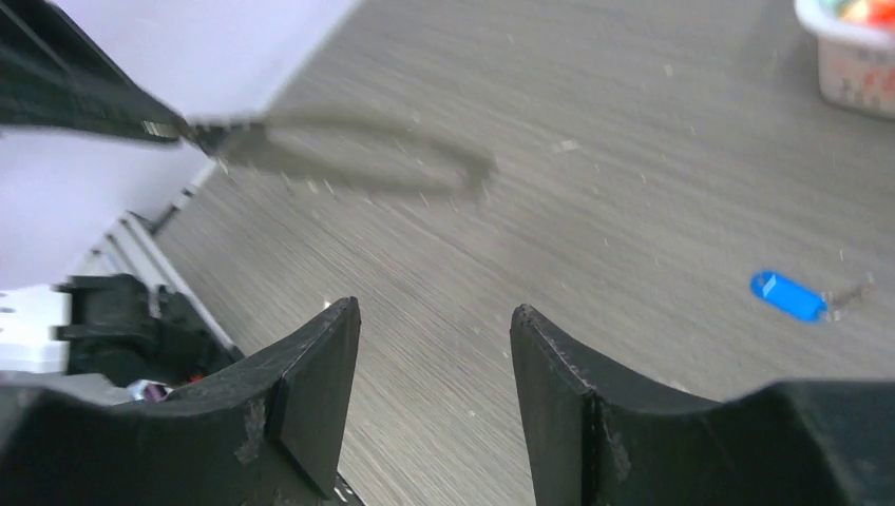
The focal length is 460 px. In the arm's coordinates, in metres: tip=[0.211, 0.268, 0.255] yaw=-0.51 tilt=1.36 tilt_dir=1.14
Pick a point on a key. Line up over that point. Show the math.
Key: at (786, 295)
Spot straight below the gripper: (551, 416)
Error right in the picture ≈ 0.181 m
Error up in the picture ≈ 0.075 m
Picture right, in the arm's axes = (cos(yaw), sin(yaw)) = (cos(-0.51), sin(-0.51)) = (0.873, -0.488)
Picture up, in the arm's axes = (-sin(yaw), cos(yaw)) = (0.488, 0.873)
Move = error right × picture right + error up × picture up = 0.181 × (0.873, -0.488) + 0.075 × (0.488, 0.873) = (0.195, -0.023) m
Target = tip + move = (0.211, 0.268) + (0.195, -0.023) = (0.406, 0.245) m
Distance to move = √(0.195² + (-0.023)²) = 0.196 m
Lined up before the move (within 0.02 m)? 0.196 ≥ 0.02, so no
